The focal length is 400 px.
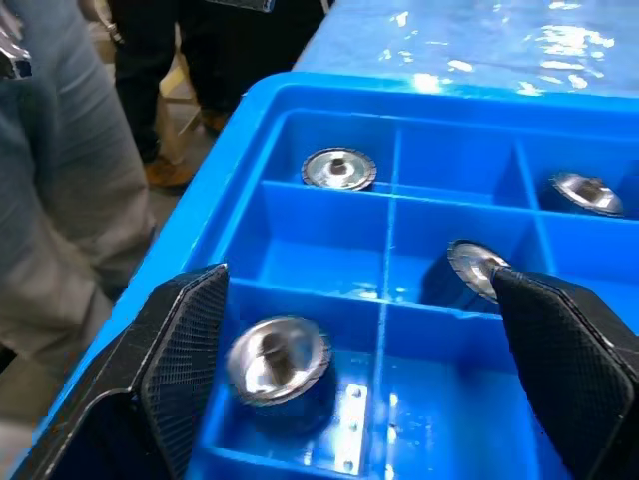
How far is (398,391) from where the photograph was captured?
5.30 inches

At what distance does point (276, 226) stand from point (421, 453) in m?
0.101

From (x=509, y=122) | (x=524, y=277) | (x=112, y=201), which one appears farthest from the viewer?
(x=112, y=201)

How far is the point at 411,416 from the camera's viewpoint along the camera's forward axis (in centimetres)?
13.0

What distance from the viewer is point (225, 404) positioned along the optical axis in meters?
0.125

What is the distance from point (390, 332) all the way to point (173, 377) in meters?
0.082

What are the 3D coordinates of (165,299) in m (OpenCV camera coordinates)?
(-0.028, 0.011, 0.076)

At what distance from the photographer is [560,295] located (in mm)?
76

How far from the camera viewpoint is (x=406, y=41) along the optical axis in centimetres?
37.5

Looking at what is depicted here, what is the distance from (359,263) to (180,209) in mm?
77

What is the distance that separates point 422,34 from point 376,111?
26.9cm

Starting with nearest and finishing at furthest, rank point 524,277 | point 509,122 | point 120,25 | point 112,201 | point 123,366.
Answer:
point 123,366 < point 524,277 < point 509,122 < point 112,201 < point 120,25

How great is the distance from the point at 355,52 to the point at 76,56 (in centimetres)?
33.7

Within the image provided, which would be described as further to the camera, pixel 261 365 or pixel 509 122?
pixel 509 122

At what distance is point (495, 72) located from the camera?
1.075 feet

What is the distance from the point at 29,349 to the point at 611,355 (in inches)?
30.85

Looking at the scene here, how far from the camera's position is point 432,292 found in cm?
15.0

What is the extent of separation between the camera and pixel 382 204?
154 mm

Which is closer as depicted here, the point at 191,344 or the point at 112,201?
the point at 191,344

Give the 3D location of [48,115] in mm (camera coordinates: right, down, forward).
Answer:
(-316, -152, 470)

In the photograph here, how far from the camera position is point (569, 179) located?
16.7cm

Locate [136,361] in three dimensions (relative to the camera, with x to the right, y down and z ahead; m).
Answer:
(-0.027, 0.019, 0.062)

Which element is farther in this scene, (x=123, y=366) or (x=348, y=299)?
(x=348, y=299)
